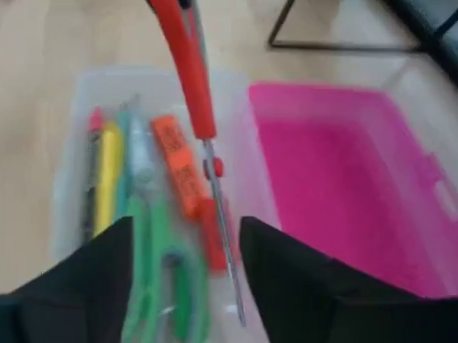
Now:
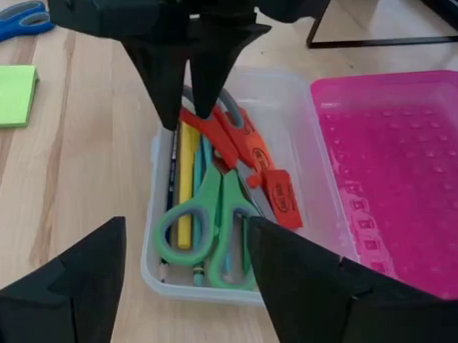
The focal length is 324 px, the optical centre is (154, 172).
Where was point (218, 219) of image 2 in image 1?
[142, 263]
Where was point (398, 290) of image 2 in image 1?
on the gripper
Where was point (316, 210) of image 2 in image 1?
hidden
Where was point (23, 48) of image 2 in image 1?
out of view
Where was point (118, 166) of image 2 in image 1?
[34, 185]
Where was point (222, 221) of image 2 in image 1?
[146, 267]
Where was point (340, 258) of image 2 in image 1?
on the gripper
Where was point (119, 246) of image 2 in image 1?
on the gripper
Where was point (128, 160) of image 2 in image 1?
[47, 177]
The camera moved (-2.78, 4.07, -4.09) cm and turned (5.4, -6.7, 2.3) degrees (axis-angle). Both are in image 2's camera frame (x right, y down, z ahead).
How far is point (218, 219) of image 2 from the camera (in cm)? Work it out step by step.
Match in image 1: (142, 263)
Lens distortion: small
Corrected for the turn = (142, 263) rotated by (-5.4, 6.7, -2.3) degrees = (185, 297)
Shift in y = 297 - 219 = 78 px
Pixels from centre = 297 - 172 = 125 px
Depth = (focal length × move down - pixels from centre × move ahead) / shift = (324 × 4.07 - 125 × (-4.09)) / 78 = (1318.68 - (-511.25)) / 78 = 1829.93 / 78 = 23.5 cm
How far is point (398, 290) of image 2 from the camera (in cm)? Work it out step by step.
Match in image 1: it moves with the camera, so can't triangulate
Depth ≈ 5.9 cm
